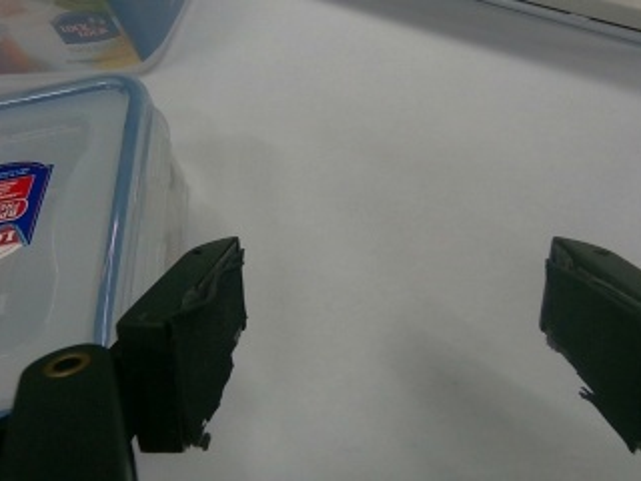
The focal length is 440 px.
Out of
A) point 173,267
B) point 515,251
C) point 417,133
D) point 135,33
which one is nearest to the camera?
point 173,267

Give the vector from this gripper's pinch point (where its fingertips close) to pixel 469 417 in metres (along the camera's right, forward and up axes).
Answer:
(0.028, 0.019, -0.048)

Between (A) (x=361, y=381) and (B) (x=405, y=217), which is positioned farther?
(B) (x=405, y=217)

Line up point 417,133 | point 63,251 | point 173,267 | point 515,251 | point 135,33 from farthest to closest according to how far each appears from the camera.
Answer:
point 135,33, point 417,133, point 515,251, point 63,251, point 173,267

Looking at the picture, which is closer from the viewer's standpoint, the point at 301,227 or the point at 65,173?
the point at 65,173

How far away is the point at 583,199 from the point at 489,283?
54mm

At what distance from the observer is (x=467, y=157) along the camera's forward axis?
0.183 metres

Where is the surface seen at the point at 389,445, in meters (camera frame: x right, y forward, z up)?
(0.021, 0.131, -0.063)

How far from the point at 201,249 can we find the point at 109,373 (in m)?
0.033

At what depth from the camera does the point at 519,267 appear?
15.3cm

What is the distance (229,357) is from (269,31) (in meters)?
0.223

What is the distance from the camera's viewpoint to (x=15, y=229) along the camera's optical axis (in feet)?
0.429

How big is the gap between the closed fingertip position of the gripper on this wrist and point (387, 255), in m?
0.054

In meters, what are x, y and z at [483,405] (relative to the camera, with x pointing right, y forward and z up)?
(0.051, 0.132, -0.052)

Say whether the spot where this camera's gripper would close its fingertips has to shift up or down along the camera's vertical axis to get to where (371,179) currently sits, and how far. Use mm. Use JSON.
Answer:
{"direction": "up", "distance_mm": 33}

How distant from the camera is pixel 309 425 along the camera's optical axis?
13.8cm

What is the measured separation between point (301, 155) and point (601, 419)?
5.97 inches

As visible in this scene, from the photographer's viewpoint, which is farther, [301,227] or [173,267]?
[301,227]

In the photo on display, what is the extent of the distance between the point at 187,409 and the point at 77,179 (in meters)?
0.098

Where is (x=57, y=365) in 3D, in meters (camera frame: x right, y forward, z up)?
(-0.039, 0.067, -0.018)

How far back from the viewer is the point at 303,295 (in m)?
0.163

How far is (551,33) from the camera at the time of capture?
215 mm

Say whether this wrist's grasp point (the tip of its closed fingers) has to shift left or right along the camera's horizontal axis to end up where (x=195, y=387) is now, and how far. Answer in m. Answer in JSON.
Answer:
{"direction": "left", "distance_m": 0.038}

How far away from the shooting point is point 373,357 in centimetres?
14.6

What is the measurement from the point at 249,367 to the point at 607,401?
0.111 m

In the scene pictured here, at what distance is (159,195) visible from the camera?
14.3 centimetres

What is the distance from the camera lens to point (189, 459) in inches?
5.53
